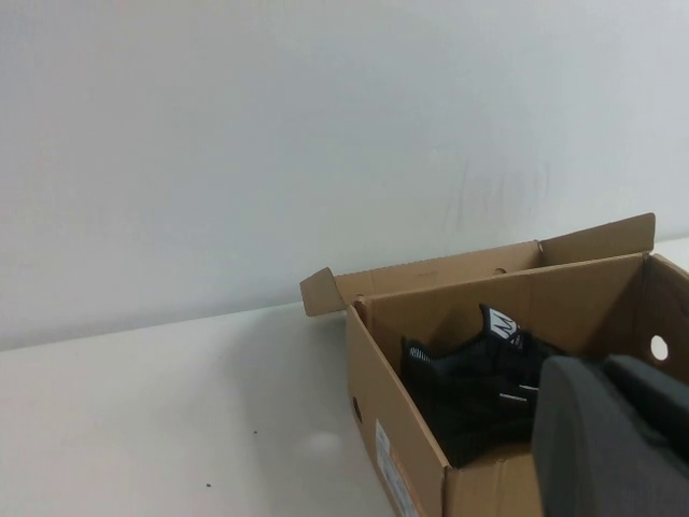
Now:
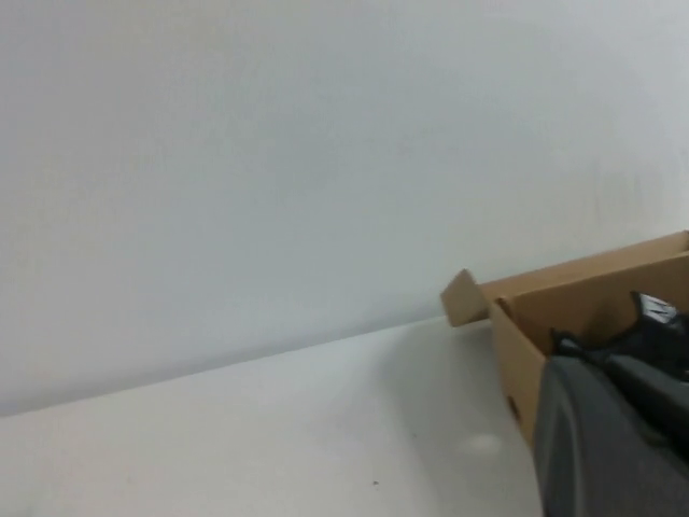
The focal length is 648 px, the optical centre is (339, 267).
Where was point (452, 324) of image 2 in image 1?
[308, 314]
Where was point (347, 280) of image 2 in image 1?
[204, 259]
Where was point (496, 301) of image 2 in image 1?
[353, 304]
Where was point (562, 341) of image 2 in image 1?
[411, 350]
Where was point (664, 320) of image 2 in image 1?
[506, 335]
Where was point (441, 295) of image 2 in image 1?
[301, 284]
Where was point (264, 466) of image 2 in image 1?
[91, 459]
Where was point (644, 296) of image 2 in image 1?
[491, 311]
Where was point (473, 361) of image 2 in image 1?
[325, 354]
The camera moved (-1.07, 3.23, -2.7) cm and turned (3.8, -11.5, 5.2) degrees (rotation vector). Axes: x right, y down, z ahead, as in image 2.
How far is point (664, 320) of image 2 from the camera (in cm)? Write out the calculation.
In image 1: (506, 335)
Lens distortion: small
Without the rotation = (506, 335) rotated by (-3.8, 11.5, -5.2) degrees = (665, 363)
Parallax in y = 363 - 320 = 43 px
Pixels from centre = 363 - 267 = 96 px
Depth = (focal length * move down - pixels from centre * move ahead) / parallax = (648 * 3.23 - 96 * (-2.7)) / 43 = (2093.04 - (-259.2)) / 43 = 2352.24 / 43 = 54.7 cm
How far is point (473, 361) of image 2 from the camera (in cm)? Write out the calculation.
In image 1: (325, 354)
Lens distortion: small
Without the rotation = (325, 354) rotated by (-3.8, 11.5, -5.2) degrees = (467, 395)
Parallax in y = 395 - 361 = 34 px
Pixels from centre = 395 - 267 = 128 px
Depth = (focal length * move down - pixels from centre * move ahead) / parallax = (648 * 3.23 - 128 * (-2.7)) / 34 = (2093.04 - (-345.6)) / 34 = 2438.64 / 34 = 71.7 cm
